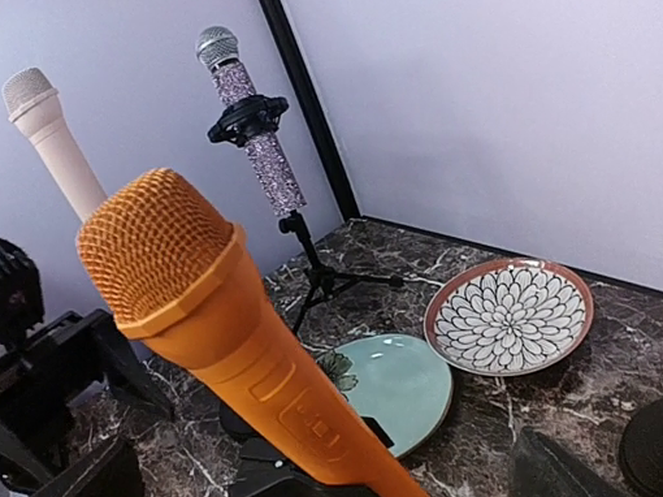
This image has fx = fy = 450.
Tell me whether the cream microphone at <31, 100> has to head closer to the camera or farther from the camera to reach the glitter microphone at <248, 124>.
Farther

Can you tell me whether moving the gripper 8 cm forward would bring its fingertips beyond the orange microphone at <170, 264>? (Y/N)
Y

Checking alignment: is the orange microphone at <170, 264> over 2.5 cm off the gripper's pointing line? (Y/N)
Y

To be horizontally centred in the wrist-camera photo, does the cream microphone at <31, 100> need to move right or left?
Right

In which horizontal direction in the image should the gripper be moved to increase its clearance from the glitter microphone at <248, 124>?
Right

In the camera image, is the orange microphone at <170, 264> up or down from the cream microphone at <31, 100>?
Down

